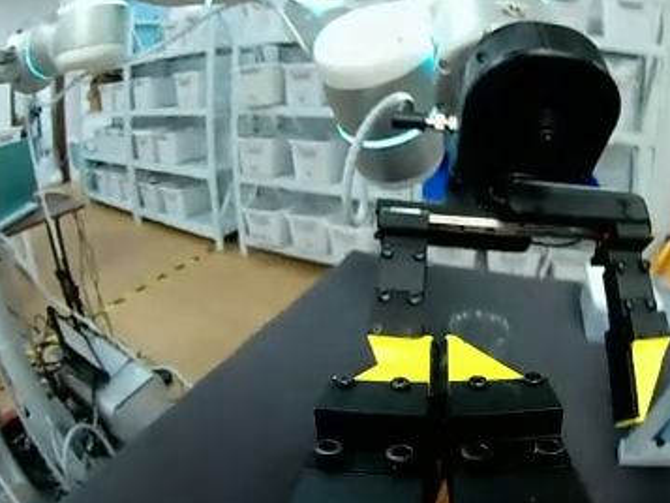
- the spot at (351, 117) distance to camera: 32.5 cm
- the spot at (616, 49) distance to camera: 120.5 cm
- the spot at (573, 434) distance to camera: 32.5 cm
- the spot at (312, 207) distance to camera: 244.7 cm
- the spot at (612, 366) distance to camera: 13.5 cm
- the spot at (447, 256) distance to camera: 198.9 cm
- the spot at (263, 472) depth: 33.6 cm
